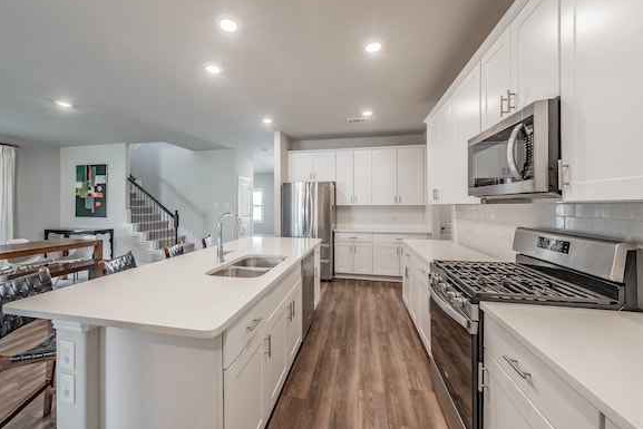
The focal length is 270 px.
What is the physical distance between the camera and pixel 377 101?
345 centimetres

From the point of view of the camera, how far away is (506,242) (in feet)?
7.05

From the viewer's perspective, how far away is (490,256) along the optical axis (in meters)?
2.33

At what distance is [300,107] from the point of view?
362 cm

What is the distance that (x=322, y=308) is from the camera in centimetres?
351

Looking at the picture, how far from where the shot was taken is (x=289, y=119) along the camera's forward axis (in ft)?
13.6

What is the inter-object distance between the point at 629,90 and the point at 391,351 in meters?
2.34

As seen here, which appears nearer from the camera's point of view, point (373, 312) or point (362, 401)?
point (362, 401)

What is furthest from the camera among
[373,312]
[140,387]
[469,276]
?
[373,312]

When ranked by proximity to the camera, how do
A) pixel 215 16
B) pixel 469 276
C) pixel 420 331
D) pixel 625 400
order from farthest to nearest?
pixel 420 331 > pixel 215 16 > pixel 469 276 > pixel 625 400

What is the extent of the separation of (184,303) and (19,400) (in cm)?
172

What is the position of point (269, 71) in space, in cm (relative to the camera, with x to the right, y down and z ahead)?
(-53, -143, 264)

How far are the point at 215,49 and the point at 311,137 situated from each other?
305 cm

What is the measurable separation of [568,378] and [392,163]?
13.9ft

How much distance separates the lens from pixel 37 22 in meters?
1.90

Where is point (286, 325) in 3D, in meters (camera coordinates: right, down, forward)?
(-0.25, 0.82, 1.98)

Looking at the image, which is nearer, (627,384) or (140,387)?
(627,384)

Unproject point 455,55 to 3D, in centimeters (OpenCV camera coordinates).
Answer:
(120, -143, 237)

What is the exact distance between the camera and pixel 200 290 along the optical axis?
1419 mm

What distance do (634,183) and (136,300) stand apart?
1.96 meters

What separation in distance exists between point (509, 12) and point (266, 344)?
2.32 metres

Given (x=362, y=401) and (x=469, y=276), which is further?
(x=362, y=401)

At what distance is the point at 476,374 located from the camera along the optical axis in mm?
1251
